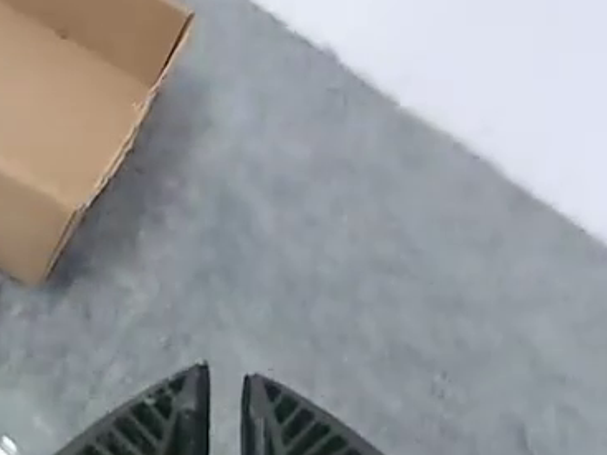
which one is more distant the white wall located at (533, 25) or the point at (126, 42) the white wall located at (533, 25)
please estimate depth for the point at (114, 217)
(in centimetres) The point at (114, 217) sits about 34.2 cm away.
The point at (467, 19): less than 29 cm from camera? Nope.
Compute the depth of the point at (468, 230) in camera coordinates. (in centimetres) That's 48.4 cm.
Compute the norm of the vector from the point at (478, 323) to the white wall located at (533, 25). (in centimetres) Somewhere around 19.7 cm.
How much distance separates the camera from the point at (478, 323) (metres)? I'd estimate 0.429 m.
